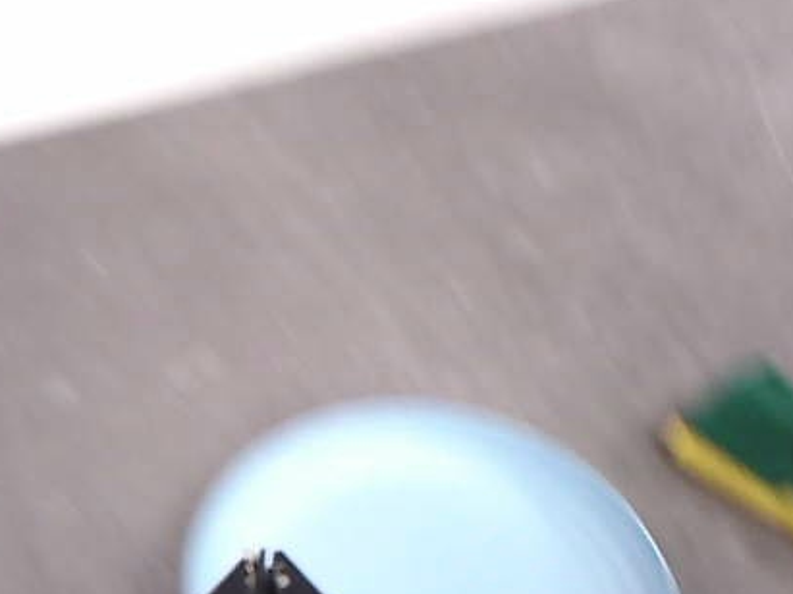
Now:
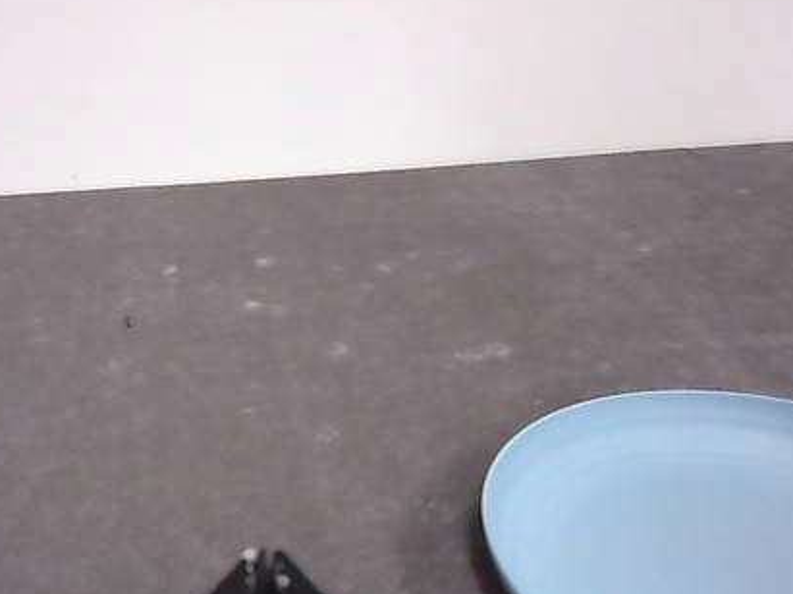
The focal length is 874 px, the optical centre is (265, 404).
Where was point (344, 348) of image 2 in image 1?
[63, 382]
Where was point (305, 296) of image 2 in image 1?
[20, 316]
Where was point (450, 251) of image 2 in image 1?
[159, 231]
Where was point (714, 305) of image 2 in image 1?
[393, 269]
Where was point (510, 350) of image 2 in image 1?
[219, 362]
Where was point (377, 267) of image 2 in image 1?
[89, 263]
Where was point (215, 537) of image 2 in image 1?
out of view
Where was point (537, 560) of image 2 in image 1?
out of view
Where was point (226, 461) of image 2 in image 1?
out of view
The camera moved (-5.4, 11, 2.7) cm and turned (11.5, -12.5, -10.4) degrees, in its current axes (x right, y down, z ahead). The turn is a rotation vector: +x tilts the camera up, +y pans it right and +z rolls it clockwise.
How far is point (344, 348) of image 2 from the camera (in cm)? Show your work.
Same point in image 1: (63, 382)
Lens distortion: small
Corrected for the turn = (63, 382) rotated by (-11.5, 12.5, 10.4) degrees = (247, 538)
Parallax in y = 538 - 348 = 190 px
Pixels from centre = 538 - 404 = 134 px
Depth = (focal length * move down - pixels from centre * move ahead) / parallax = (874 * 11 - 134 * 2.7) / 190 = (9614 - 361.8) / 190 = 9252.2 / 190 = 48.7 cm
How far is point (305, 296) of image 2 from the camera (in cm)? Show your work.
Same point in image 1: (20, 316)
Lens distortion: small
Corrected for the turn = (20, 316) rotated by (-11.5, 12.5, 10.4) degrees = (220, 467)
Parallax in y = 467 - 296 = 171 px
Pixels from centre = 467 - 404 = 63 px
Depth = (focal length * move down - pixels from centre * move ahead) / parallax = (874 * 11 - 63 * 2.7) / 171 = (9614 - 170.1) / 171 = 9443.9 / 171 = 55.2 cm
